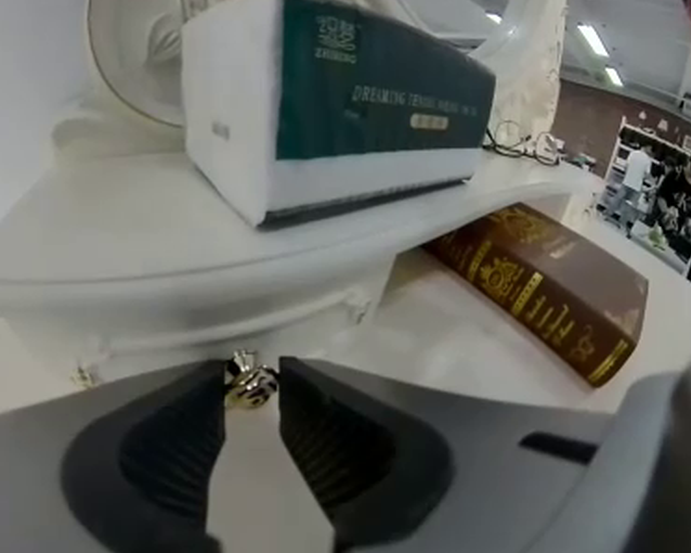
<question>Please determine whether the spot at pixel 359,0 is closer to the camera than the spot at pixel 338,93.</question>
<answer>No.</answer>
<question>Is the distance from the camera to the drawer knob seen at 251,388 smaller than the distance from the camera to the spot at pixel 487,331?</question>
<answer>Yes.</answer>
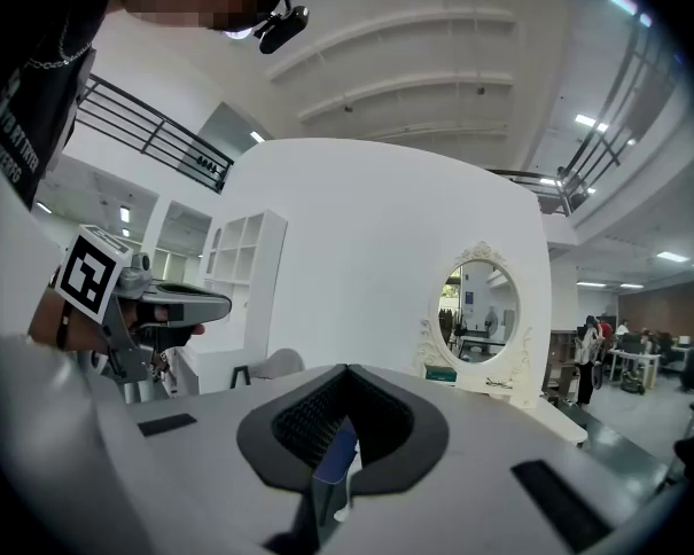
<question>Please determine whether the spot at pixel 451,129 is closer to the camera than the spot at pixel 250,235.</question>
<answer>No.</answer>
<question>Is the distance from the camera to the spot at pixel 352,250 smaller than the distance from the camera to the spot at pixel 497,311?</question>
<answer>No.</answer>
